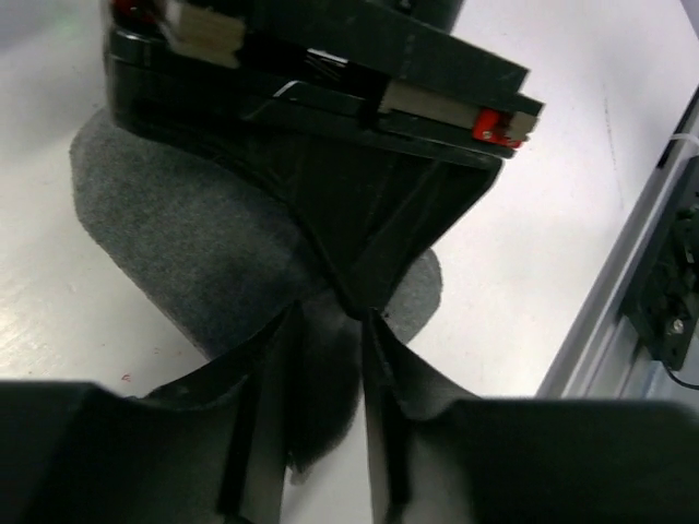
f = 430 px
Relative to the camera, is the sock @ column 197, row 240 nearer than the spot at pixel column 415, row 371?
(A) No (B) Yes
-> A
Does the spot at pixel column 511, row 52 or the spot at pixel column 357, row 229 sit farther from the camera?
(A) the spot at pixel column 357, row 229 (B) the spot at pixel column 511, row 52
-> B
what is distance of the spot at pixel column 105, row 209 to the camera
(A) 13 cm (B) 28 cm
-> A
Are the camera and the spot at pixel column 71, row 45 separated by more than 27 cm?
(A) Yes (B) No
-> B
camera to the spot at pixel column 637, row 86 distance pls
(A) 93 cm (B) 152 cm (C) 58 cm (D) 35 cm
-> D
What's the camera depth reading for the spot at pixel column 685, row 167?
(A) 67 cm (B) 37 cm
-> B
